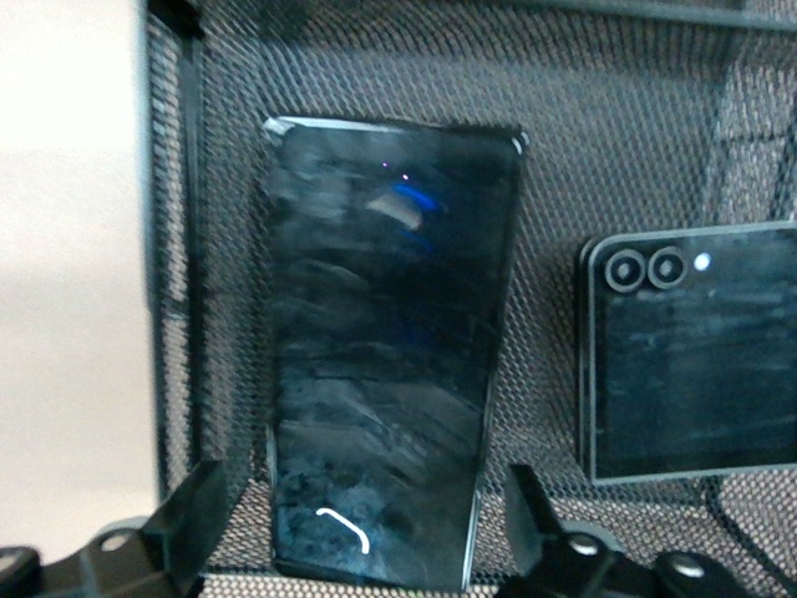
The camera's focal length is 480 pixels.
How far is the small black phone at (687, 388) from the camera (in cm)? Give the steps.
Real span ≈ 8.1 cm
Edge pixels: (687, 229), (687, 475)
Span in pixels = 475 - 229 = 246 px
Depth = focal length × real span / span in pixels = 480 × 8.1 / 246 = 15.8 cm
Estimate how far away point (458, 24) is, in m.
0.259
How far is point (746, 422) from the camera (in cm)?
15.5
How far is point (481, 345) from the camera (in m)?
0.157
